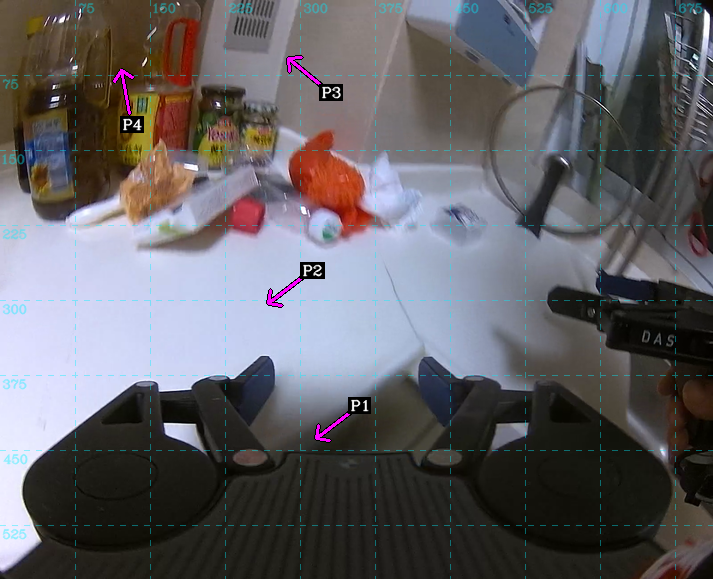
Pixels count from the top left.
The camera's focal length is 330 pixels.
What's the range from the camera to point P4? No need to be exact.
Depth: 29 centimetres.
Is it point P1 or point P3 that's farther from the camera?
Point P3 is farther.
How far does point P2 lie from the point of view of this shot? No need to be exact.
Around 27 centimetres.
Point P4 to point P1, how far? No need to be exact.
Around 47 centimetres.
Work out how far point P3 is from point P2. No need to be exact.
Somewhere around 42 centimetres.
